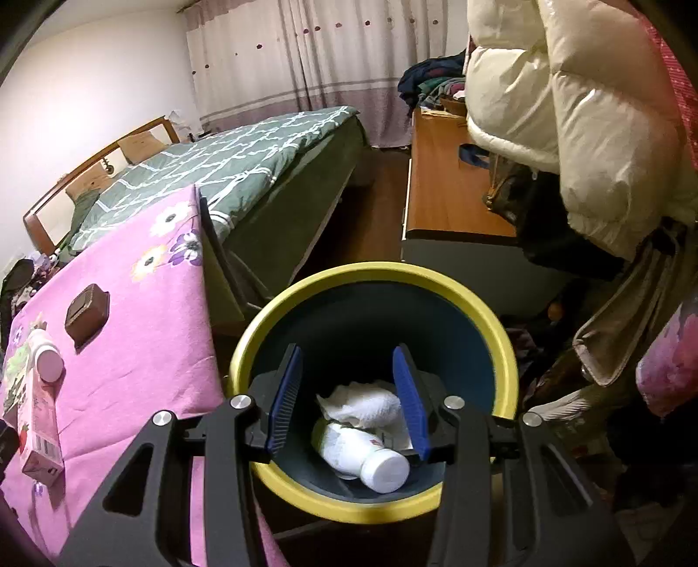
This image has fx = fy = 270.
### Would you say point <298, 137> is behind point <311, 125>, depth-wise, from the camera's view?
no

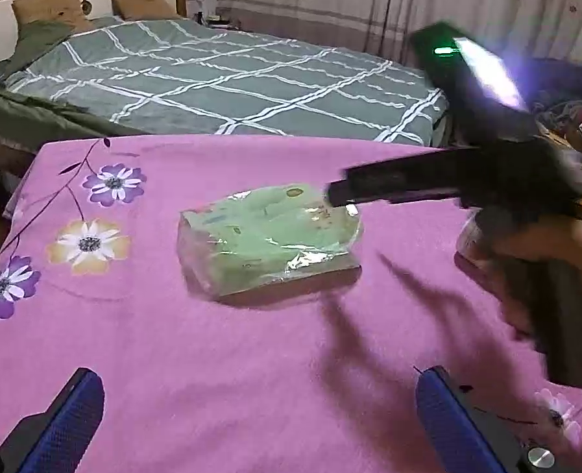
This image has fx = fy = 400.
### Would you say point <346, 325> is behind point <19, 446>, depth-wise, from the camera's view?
yes

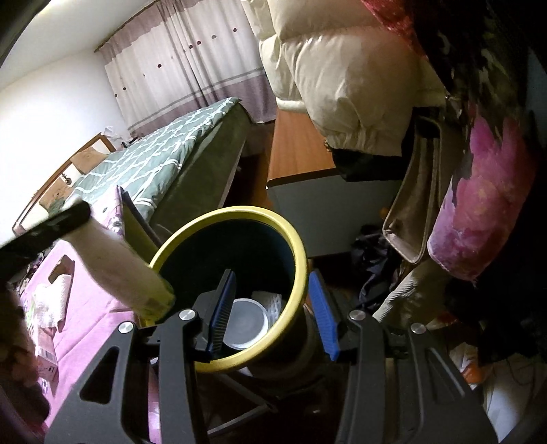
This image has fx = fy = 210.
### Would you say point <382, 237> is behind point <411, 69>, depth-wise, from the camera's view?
yes

